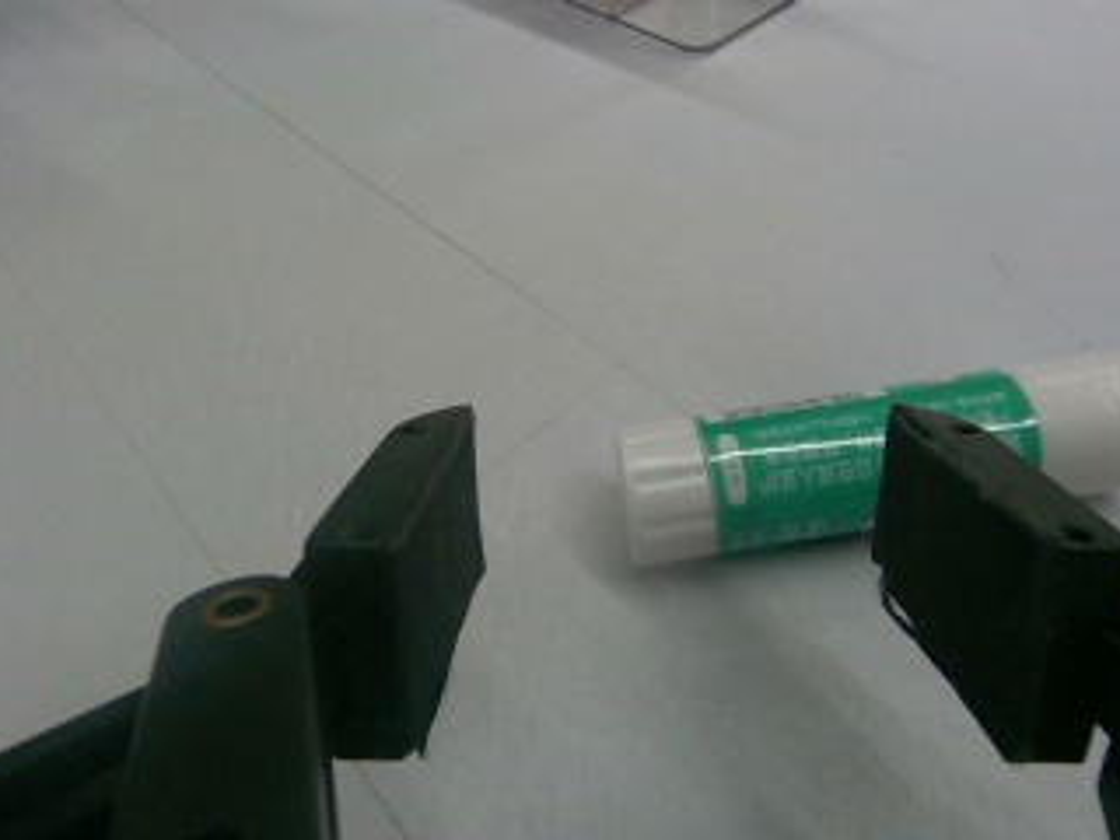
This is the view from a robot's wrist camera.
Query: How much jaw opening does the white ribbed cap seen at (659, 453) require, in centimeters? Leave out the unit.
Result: 1.5
